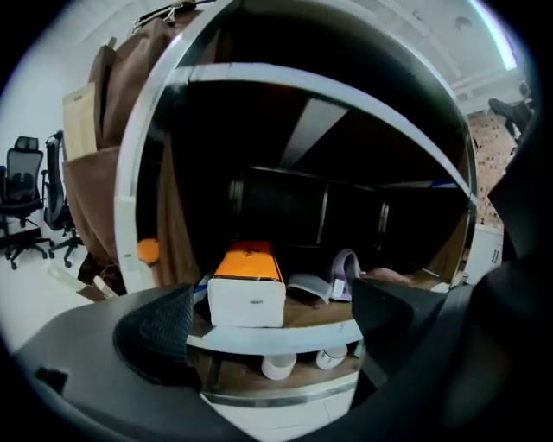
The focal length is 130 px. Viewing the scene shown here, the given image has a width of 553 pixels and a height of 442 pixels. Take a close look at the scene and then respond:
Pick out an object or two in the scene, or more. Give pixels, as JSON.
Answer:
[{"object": "orange-topped white box", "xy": [247, 286]}]

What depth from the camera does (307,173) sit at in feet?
1.672

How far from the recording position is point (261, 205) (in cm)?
51.9

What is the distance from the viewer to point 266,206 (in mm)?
521
